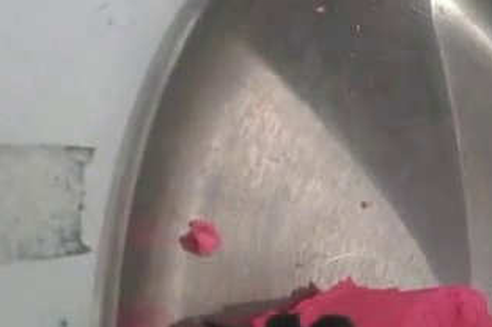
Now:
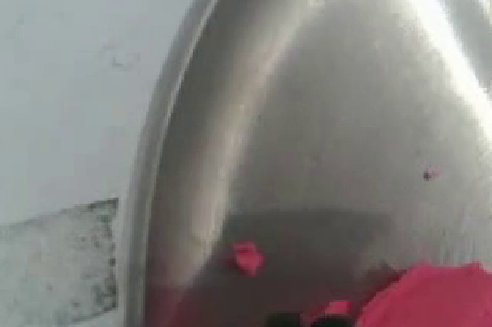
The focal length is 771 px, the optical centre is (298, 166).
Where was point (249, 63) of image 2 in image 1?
[233, 55]
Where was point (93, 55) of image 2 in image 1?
[93, 8]
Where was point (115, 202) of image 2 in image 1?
[92, 150]
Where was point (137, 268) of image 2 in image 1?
[122, 206]
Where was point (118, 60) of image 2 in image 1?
[115, 20]
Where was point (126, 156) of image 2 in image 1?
[109, 110]
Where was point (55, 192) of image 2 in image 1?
[38, 125]
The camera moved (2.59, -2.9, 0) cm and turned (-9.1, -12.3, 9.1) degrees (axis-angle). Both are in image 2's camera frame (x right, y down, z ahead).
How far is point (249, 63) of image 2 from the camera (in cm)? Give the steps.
In image 1: (233, 55)
Lens distortion: small
With the camera's turn undone = (233, 55) rotated by (9.1, 12.3, -9.1) degrees = (372, -76)
Shift in y = -76 - 63 = -139 px
Pixels from centre = -76 - 166 = -242 px
Depth = (focal length * move down - pixels from centre * move ahead) / shift = (771 * (-2.9) - (-242) * 0) / (-139) = (-2235.9 - 0) / (-139) = -2235.9 / (-139) = 16.1 cm
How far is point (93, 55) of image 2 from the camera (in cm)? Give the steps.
In image 1: (93, 8)
Lens distortion: small
With the camera's turn undone = (93, 8) rotated by (9.1, 12.3, -9.1) degrees = (226, -94)
Shift in y = -94 - 55 = -149 px
Pixels from centre = -94 - 166 = -260 px
Depth = (focal length * move down - pixels from centre * move ahead) / shift = (771 * (-2.9) - (-260) * 0) / (-149) = (-2235.9 - 0) / (-149) = -2235.9 / (-149) = 15.0 cm
